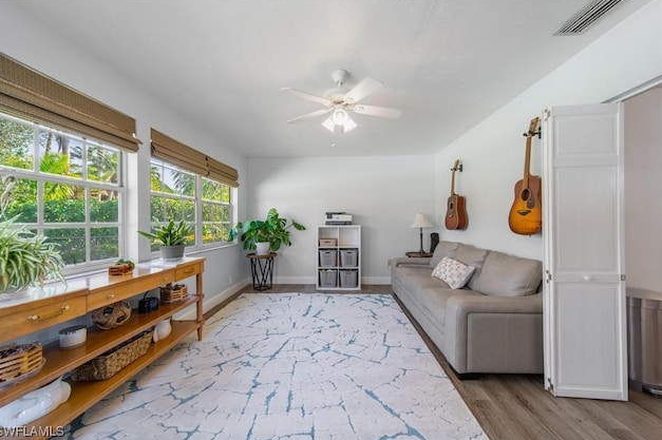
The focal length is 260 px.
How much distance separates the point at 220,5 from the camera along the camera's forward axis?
1482 mm

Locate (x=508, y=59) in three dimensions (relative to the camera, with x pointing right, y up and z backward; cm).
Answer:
(136, 123, -200)

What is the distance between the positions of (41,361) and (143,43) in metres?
2.04

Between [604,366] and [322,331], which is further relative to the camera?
[322,331]

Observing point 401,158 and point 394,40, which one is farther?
point 401,158

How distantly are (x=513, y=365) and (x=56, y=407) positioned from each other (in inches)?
116

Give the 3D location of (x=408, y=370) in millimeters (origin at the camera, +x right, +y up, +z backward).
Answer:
(623, -1225, -2112)

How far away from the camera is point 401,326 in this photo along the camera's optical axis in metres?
2.96

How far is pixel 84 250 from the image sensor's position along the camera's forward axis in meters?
2.07

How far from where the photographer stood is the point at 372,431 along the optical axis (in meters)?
1.51

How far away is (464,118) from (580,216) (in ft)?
6.07

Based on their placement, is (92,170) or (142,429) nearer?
(142,429)

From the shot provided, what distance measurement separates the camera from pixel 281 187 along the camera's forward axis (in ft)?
16.5

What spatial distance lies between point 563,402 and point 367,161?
4077 millimetres

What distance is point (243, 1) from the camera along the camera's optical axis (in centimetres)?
146

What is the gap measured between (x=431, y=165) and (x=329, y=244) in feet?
7.95

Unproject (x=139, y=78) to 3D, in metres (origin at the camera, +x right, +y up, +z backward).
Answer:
(-1.68, 1.24, -2.26)

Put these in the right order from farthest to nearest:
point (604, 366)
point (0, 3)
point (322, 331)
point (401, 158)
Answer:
point (401, 158), point (322, 331), point (604, 366), point (0, 3)

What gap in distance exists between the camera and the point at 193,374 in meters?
2.06

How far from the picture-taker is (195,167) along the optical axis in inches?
129

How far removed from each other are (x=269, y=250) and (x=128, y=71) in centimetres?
317

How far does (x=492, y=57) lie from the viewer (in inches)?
77.6

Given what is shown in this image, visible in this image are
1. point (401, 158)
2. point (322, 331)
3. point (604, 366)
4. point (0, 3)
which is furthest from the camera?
point (401, 158)
